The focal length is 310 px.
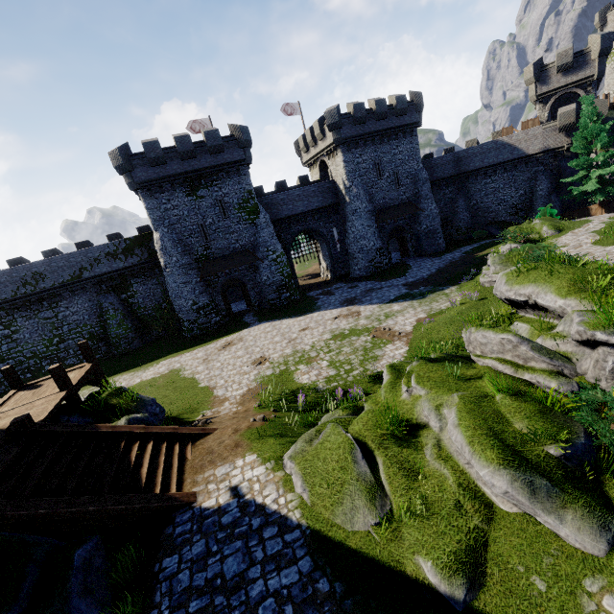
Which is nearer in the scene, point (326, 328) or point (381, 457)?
point (381, 457)

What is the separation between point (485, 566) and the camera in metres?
4.83

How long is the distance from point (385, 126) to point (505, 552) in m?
36.2

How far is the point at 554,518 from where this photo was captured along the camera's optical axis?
192 inches

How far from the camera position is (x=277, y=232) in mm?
34531

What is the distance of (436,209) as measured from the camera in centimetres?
3638

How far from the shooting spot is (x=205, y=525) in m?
6.89

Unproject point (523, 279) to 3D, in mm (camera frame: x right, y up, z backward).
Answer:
(8153, 1030, -11570)

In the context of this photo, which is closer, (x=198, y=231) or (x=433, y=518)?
(x=433, y=518)

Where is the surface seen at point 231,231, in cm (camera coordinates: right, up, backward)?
(-730, 730, -2975)

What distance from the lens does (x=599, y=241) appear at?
685 inches

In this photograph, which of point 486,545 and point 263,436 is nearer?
point 486,545

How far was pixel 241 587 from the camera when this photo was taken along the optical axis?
5492mm

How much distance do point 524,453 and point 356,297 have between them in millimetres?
21794

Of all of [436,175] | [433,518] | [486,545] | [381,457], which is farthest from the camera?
[436,175]

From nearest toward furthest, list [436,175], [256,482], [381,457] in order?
[381,457] → [256,482] → [436,175]

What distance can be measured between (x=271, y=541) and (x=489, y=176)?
42992mm

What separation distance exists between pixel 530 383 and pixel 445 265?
2464 cm

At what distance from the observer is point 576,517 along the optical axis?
15.8 feet

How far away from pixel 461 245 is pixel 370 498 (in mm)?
36949

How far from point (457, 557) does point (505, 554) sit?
31.0 inches

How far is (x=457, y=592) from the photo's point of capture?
180 inches

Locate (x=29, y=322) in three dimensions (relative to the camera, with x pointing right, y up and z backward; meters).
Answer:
(-25.59, -1.46, -28.28)
